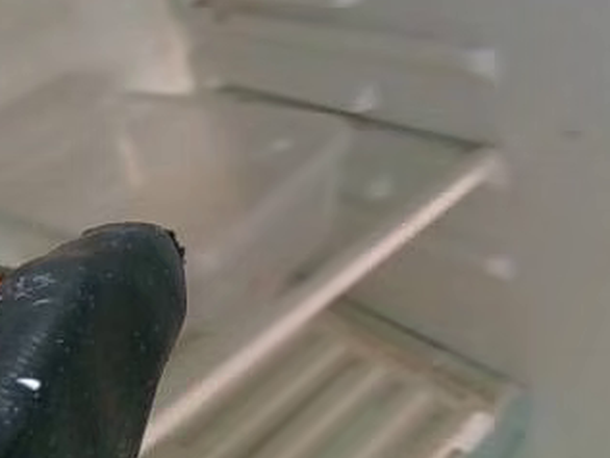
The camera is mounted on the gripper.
Tell me the distance from the camera to point 453,362. [cm] A rough figure will do. Say it as you would aloud. -> Fifty-two centimetres.
How far from point 393,385 is point 453,362 in cm? A rough figure will do. Say it as you would aloud. -> Five centimetres.
How far does the camera sit from point 485,445 in cm? A rough figure will do. Say it as you would aloud. -> Forty-eight centimetres.
How far is it from point 414,412 over to point 222,424 in cm? A rough figure will do. Say it as you would aloud. -> Twelve centimetres.
what is distance between point 485,445 and point 281,451
[cm] A rough figure will do. Say it as you would aloud. -> Twelve centimetres.
how far away is point 318,351 from the camera in this shot
[cm] A rough figure will do. Say it as you would aloud. -> Fifty-four centimetres.
Under 34 centimetres from the camera, point 393,385? True or false? -> False.
